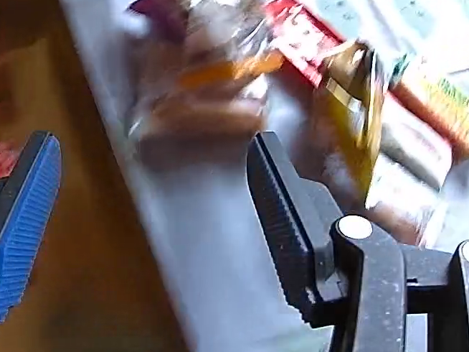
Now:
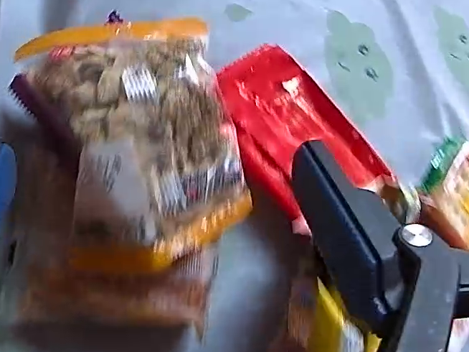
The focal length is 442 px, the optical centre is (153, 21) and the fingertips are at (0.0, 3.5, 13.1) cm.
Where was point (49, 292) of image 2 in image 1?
[167, 108]
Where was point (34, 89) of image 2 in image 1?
out of view
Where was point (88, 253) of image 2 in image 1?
[194, 74]
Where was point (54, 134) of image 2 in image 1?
[165, 24]
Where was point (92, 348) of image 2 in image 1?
[188, 161]
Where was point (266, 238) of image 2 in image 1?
[295, 95]
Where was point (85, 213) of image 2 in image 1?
[194, 49]
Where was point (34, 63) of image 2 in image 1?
out of view
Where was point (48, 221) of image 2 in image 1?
[163, 71]
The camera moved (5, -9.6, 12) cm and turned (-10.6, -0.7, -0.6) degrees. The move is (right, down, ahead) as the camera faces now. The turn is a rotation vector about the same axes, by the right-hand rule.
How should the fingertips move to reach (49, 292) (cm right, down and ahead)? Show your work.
Same point in image 1: (167, 108)
Lens distortion: too large to triangulate
Estimated depth: about 13.9 cm
Right of the camera: about -3.9 cm
Down from the camera: about 10.1 cm
From the fingertips = (right, down, depth) - fingertips = (-3.9, 10.1, 13.9) - (0.0, 3.5, 13.1) = (-3.9, 6.6, 0.8) cm
Between the fingers? no
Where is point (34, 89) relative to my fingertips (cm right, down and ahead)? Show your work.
Same point in image 1: out of view, so can't triangulate
Estimated depth: about 16.4 cm
Right of the camera = (x - centre x) * depth / focal length = (34 - 153) * 16.4 / 442 = -4.4 cm
Down from the camera = (y - centre y) * depth / focal length = (89 - 21) * 16.4 / 442 = 2.5 cm
From the fingertips = (right, down, depth) - fingertips = (-4.4, 2.5, 16.4) - (0.0, 3.5, 13.1) = (-4.4, -1.0, 3.3) cm
Between the fingers? no
